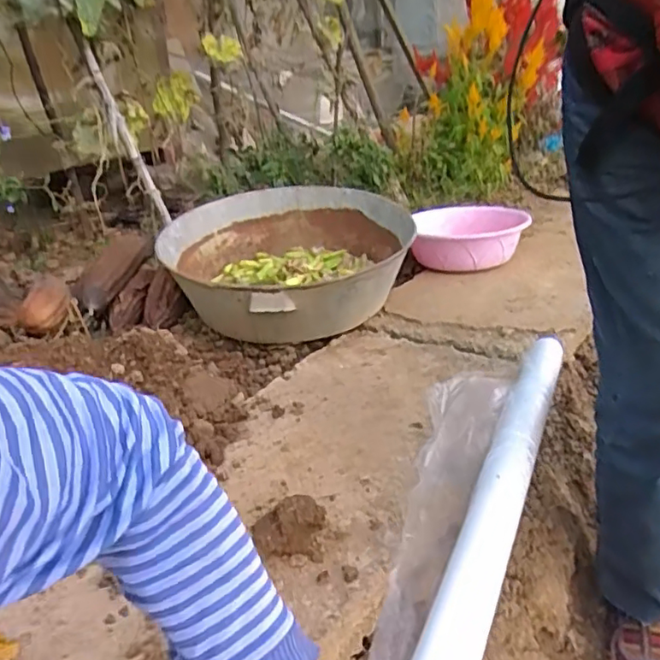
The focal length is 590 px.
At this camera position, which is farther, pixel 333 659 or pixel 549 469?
pixel 549 469

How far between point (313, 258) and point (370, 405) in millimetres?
733

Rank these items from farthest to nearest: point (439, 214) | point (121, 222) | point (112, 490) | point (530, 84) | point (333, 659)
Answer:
point (121, 222) > point (530, 84) > point (439, 214) > point (333, 659) > point (112, 490)

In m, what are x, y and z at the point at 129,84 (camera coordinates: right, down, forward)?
(-0.783, -0.960, 2.287)

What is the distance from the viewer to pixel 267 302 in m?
1.28

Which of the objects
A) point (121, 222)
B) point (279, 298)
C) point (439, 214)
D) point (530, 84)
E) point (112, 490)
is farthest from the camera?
point (121, 222)

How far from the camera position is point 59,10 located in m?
1.46

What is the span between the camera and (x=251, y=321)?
1378mm

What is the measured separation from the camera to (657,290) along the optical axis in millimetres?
695

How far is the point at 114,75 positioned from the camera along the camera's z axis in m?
2.26

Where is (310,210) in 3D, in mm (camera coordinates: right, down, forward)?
(-63, -389, 1908)

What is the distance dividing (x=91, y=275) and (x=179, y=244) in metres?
0.27

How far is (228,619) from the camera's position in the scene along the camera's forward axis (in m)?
0.34

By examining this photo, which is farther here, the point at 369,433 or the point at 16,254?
the point at 16,254

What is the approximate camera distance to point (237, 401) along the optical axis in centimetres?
113.3

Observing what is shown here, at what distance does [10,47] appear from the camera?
1924mm

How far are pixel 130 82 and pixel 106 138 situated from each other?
2.328 feet

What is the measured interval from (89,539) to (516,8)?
2487 mm

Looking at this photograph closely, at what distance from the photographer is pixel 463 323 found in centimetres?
139.7

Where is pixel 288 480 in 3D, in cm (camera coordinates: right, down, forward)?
(-6.6, 23.8, 92.8)

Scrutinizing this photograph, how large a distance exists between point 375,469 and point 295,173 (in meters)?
1.58

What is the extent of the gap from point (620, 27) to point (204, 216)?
4.376 ft

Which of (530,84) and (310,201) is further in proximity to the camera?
(530,84)
